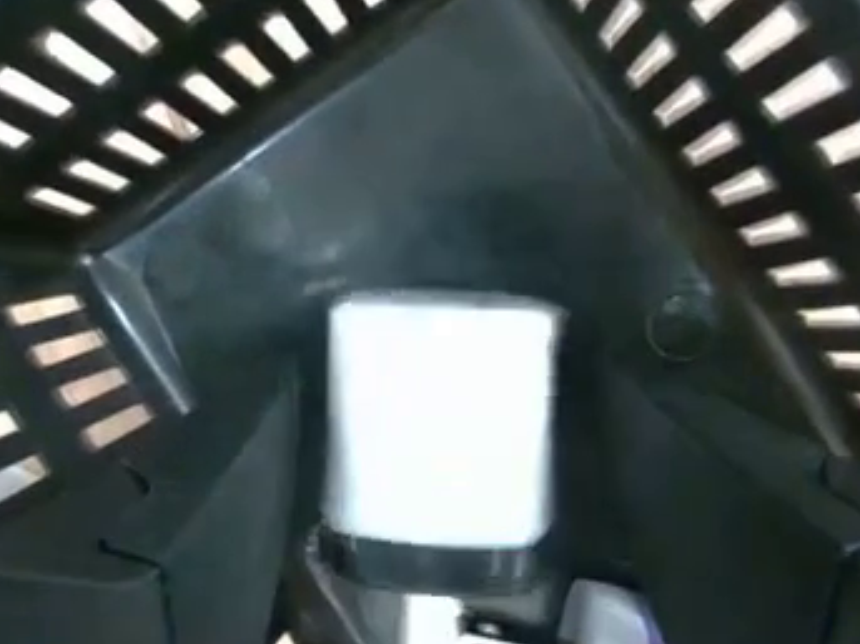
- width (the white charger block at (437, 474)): 26 mm.
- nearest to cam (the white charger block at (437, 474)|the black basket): The white charger block.
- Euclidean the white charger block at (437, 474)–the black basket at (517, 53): 66 mm.
